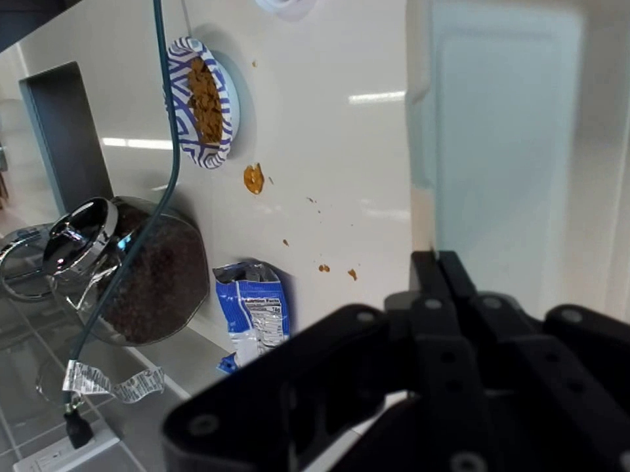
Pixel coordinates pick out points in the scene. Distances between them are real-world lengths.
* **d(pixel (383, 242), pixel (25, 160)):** 165.8 cm
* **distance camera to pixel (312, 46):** 45.0 cm
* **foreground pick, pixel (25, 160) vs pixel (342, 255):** pixel (342, 255)
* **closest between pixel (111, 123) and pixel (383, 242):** pixel (383, 242)
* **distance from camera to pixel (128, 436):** 66.6 cm
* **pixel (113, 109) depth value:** 89.1 cm
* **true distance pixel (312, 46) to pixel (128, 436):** 55.6 cm
